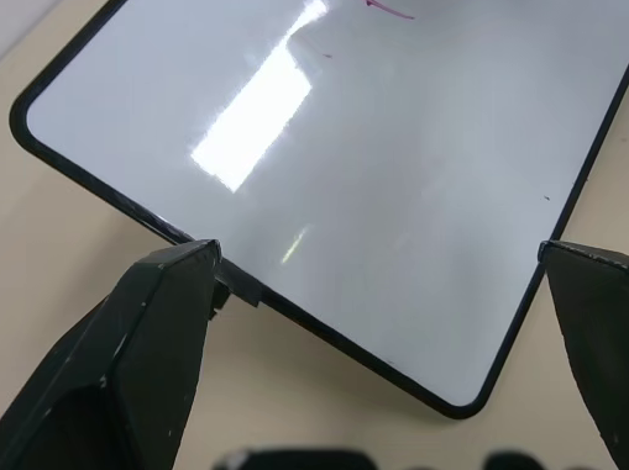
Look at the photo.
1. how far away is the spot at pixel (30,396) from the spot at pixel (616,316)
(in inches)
3.3 inches
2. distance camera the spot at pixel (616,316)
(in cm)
7.5 centimeters
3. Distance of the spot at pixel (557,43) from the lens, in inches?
7.7 inches
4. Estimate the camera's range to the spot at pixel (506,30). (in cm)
19.0 centimeters
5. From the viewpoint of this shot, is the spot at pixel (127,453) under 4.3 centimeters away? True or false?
false
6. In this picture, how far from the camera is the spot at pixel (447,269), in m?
0.173 meters
